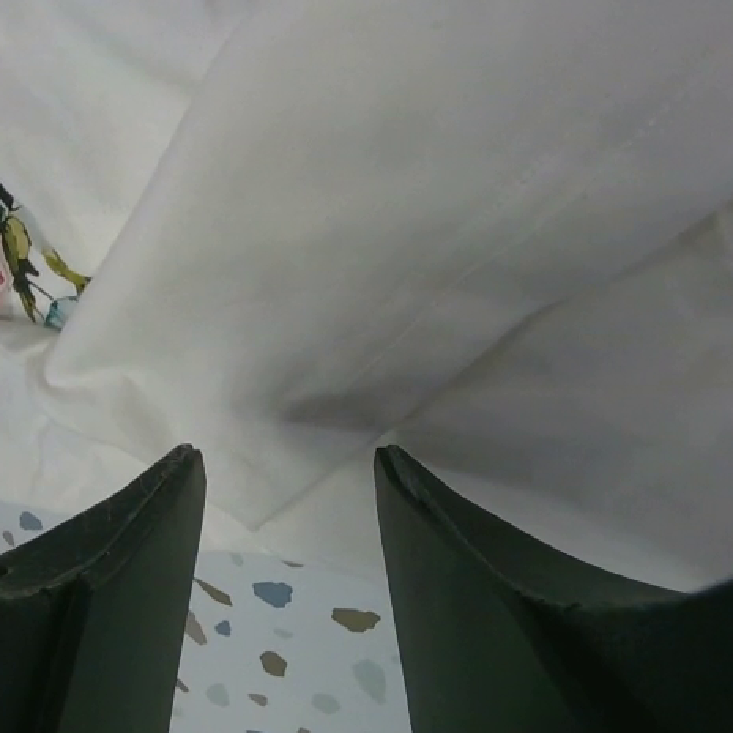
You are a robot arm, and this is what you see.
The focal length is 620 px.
I need to know whether the white cloth near 391,175 is less than 0.11m from the hand's fingertips.
yes
